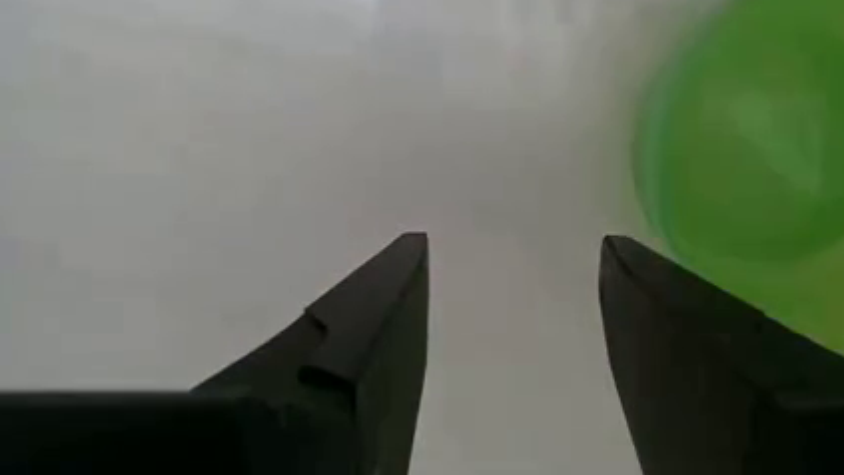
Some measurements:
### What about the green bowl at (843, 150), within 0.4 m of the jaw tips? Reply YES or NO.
YES

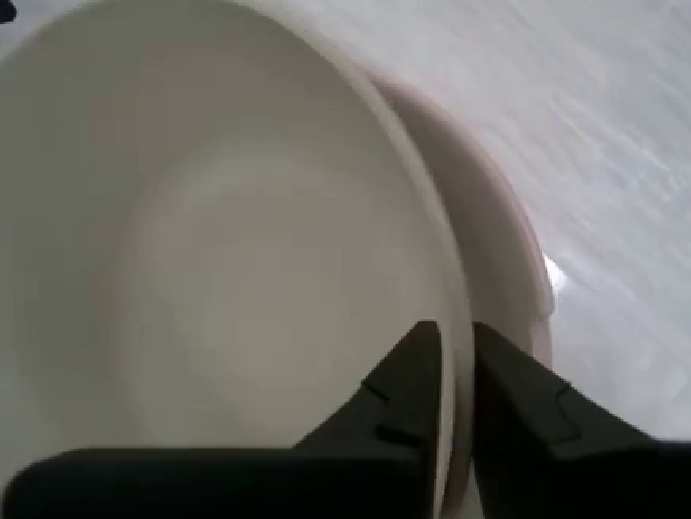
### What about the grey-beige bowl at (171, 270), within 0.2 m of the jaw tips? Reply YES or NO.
YES

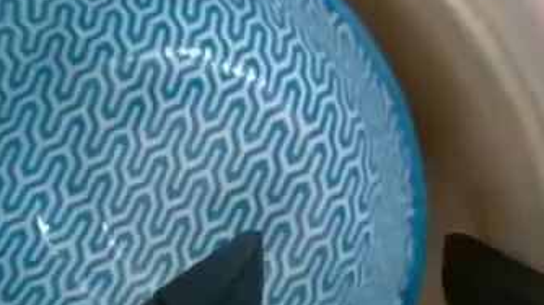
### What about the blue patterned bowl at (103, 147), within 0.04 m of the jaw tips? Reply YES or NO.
NO

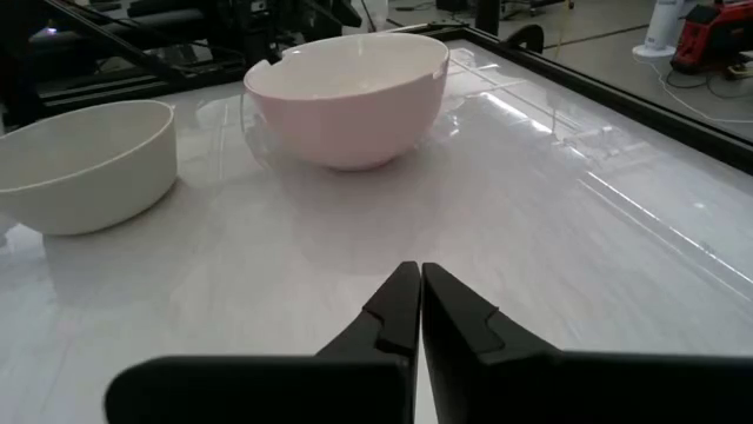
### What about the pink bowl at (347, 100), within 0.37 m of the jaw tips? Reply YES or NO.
YES

